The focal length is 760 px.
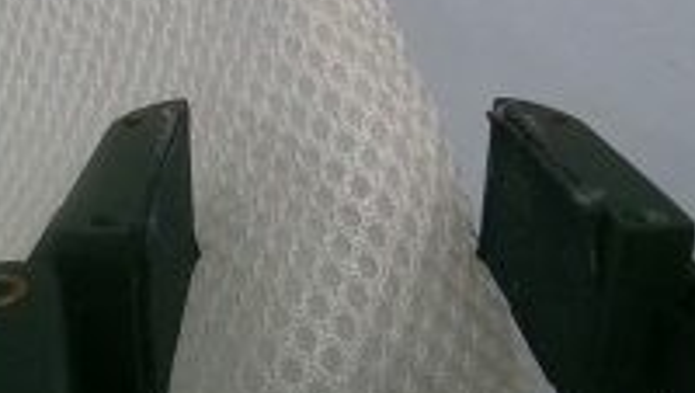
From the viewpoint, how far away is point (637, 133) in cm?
14.9

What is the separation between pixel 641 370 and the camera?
0.252 ft

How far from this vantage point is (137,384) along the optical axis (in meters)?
0.076

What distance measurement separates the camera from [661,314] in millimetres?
75

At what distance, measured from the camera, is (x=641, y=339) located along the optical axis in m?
0.076

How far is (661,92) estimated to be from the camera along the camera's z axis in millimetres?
152

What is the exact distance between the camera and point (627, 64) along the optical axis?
155 mm
